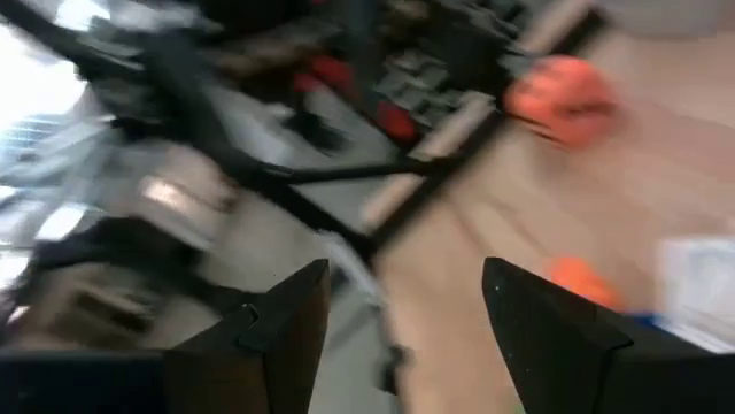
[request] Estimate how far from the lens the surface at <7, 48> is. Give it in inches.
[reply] 107.9 in.
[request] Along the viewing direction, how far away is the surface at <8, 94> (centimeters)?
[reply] 296.1 cm.
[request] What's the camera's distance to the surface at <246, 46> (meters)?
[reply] 0.189 m.
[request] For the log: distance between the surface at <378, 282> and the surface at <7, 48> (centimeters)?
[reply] 366.8 cm.
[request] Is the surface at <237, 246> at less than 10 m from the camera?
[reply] Yes.
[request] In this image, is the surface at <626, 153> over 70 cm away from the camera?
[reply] No.
